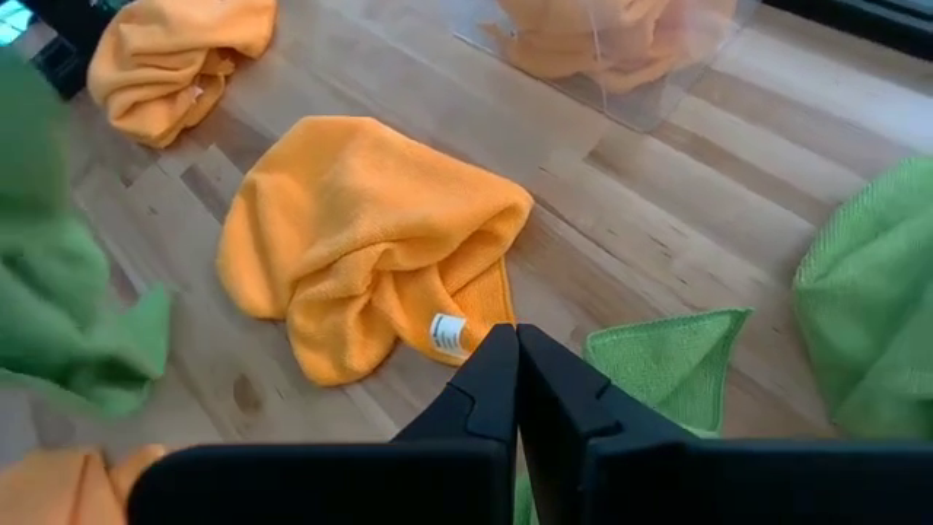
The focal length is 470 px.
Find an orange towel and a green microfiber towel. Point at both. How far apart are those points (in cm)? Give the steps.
Orange towel: at (371, 226), depth ~ 31.1 cm
Green microfiber towel: at (863, 283), depth ~ 23.4 cm
Offset across the image ~ 26.5 cm
Depth offset = 31.1 - 23.4 = 7.7 cm
Straight-line distance = sqrt(offset across the image**2 + depth offset**2) = sqrt(26.5**2 + 7.7**2) = 27.6 cm
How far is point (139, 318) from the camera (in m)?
0.365
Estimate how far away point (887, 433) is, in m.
0.222
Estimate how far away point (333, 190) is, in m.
0.357
